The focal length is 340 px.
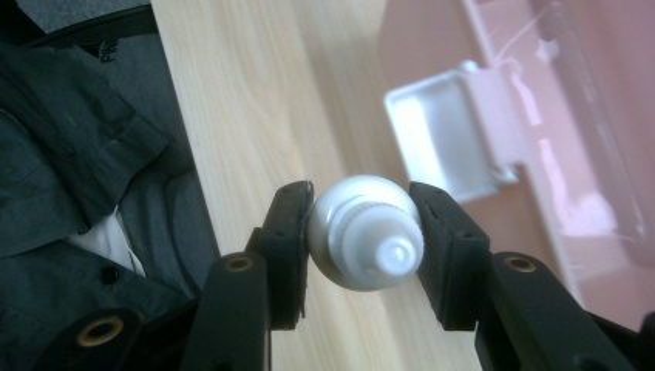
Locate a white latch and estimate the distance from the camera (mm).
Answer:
(451, 132), 120 mm

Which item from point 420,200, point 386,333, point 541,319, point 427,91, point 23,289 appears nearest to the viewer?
point 541,319

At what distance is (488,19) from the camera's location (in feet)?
0.788

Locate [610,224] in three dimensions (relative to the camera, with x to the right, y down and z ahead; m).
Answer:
(0.193, 0.027, 0.227)

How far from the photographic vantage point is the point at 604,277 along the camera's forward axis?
0.740ft

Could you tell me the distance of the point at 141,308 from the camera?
12.03 inches

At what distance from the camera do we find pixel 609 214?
0.227 meters

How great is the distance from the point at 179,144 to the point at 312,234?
1.042ft

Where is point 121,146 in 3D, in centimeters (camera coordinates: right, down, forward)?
(-20.0, -3.8, 32.4)

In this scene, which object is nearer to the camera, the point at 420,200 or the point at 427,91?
the point at 420,200

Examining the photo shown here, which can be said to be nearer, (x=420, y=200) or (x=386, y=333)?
(x=420, y=200)

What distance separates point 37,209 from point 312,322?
0.782 feet

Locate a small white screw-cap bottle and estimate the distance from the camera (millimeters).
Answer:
(351, 212), 79 millimeters

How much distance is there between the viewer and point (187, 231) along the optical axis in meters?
0.347

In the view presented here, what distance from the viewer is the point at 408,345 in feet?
0.732

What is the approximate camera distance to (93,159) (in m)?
0.315

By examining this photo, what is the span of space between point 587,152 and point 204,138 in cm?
26.6

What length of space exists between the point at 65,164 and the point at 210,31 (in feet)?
0.686

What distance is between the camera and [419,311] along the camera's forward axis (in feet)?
0.738
